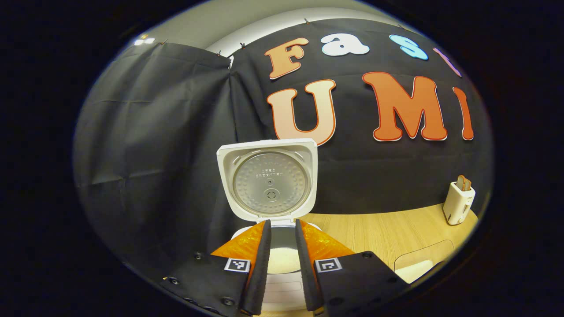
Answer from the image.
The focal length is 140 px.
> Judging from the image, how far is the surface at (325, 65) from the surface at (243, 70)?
Approximately 0.612 meters.
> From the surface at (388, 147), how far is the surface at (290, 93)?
approx 0.494 meters
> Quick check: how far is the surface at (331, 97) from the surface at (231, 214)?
~0.817 meters
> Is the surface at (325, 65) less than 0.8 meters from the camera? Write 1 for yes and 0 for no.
1
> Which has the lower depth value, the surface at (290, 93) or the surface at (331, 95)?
The surface at (331, 95) is nearer.
